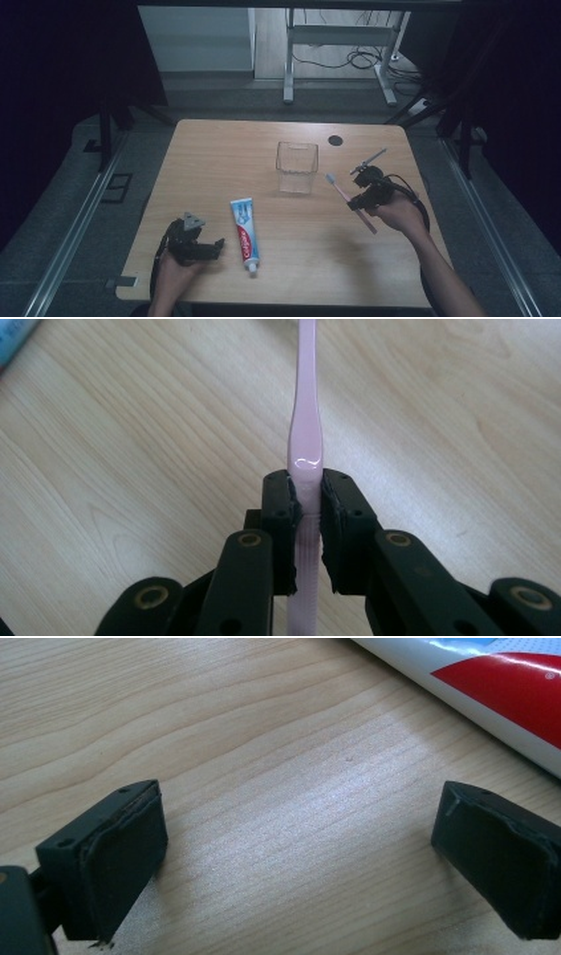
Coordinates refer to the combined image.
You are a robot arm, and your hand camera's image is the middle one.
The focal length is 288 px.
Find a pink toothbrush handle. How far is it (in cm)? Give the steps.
Pixel: (305, 444)
Opposite edges: (290, 477), (322, 477)
Apparent span = 322 - 290 = 32 px
Actual span ≈ 1.1 cm
Distance from the camera = focal length * actual span / apparent span = 288 * 1.1 / 32 = 9.9 cm
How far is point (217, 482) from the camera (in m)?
0.20
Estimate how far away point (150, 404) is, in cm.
21.3
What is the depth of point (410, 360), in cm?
20.1
